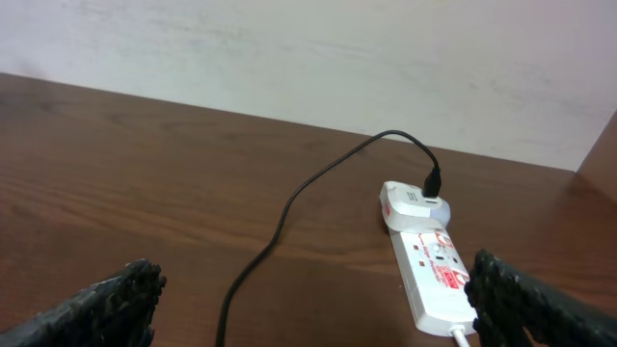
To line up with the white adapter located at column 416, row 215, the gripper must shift right.
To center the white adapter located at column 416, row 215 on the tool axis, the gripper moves 12 centimeters right and 11 centimeters down.
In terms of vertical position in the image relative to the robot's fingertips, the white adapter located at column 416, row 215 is further up.
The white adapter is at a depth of 34 centimeters.
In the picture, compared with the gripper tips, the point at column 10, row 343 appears lower.
